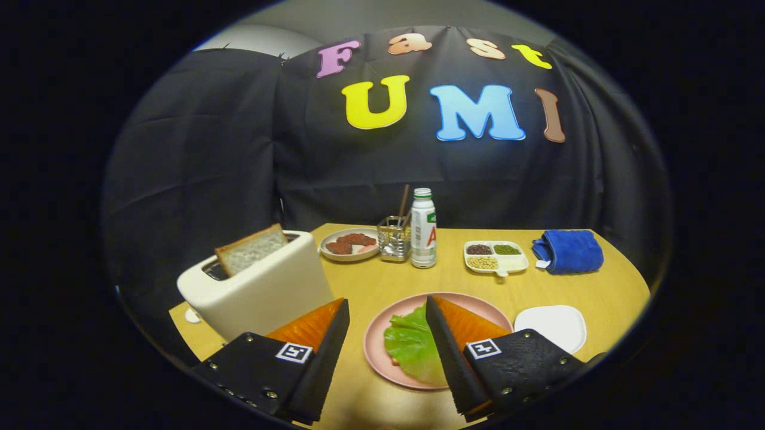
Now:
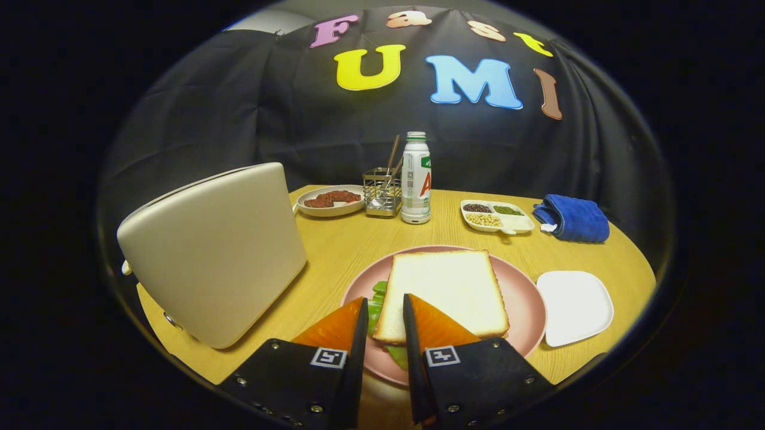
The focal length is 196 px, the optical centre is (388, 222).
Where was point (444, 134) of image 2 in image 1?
[450, 173]
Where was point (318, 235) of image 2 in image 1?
[341, 279]
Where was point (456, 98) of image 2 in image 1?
[461, 134]
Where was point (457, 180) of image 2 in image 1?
[463, 217]
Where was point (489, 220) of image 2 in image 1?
[487, 263]
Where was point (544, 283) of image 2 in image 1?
[525, 320]
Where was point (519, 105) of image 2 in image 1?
[521, 135]
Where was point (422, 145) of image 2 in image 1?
[428, 202]
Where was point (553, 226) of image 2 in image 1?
[547, 262]
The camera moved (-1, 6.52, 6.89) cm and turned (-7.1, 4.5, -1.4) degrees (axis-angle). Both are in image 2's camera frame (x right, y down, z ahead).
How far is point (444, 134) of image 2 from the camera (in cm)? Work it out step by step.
Match in image 1: (450, 173)
Lens distortion: too large to triangulate
Depth by eye ≈ 62.0 cm
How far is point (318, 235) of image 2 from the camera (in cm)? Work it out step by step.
Match in image 1: (341, 279)
Lens distortion: too large to triangulate
Depth by eye ≈ 36.0 cm
